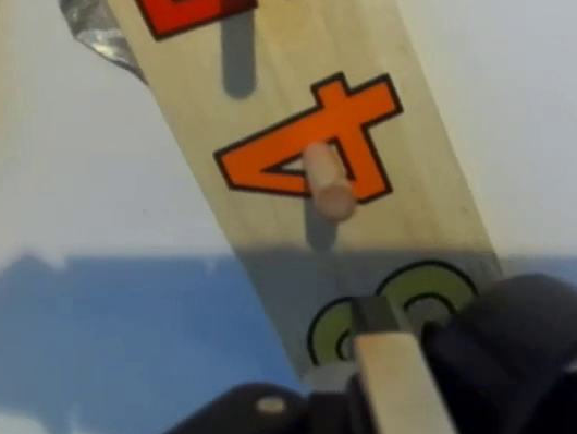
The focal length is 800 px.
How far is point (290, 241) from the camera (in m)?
0.177
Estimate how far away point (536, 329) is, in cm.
13.3
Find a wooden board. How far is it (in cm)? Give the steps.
Pixel: (281, 68)
Endpoints: (178, 144), (407, 37)
Size in the image = sqrt((407 - 178)^2 + (144 - 37)^2) = 253 px
Actual size ≈ 5.3 cm
Distance from the camera = focal length * actual size / size in the image = 800 * 5.3 / 253 = 16.8 cm
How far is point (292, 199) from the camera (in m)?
0.174
